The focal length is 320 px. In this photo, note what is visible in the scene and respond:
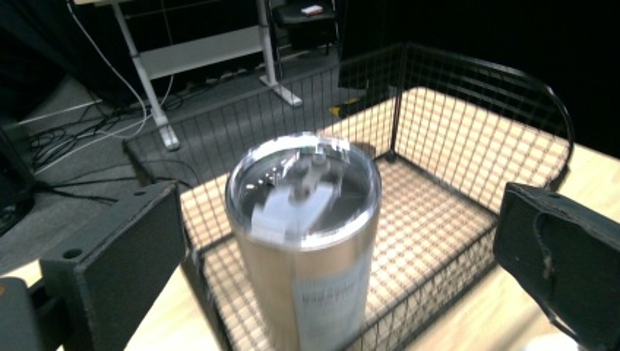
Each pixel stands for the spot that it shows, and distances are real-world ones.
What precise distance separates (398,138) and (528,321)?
30.6 centimetres

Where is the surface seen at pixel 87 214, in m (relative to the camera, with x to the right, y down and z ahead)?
(-0.921, 0.158, 1.299)

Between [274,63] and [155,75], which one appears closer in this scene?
[155,75]

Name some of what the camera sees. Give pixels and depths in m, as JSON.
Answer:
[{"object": "tumbler", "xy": [307, 242], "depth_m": 0.146}]

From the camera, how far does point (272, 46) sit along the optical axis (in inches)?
80.65

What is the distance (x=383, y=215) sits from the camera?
38.7cm

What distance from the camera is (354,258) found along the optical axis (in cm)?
16.5

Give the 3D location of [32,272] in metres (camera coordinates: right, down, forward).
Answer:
(-0.306, 0.107, 0.348)

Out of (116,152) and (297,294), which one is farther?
(116,152)

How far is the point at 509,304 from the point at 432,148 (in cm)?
24.7

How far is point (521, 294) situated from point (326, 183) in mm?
254

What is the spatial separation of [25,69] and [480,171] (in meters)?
2.167

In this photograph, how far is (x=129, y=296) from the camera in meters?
0.061

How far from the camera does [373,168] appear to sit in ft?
0.598

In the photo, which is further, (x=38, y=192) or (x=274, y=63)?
(x=274, y=63)

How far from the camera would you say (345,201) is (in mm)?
165

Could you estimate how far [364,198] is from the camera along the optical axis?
166 millimetres

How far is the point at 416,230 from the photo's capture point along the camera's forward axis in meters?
0.366
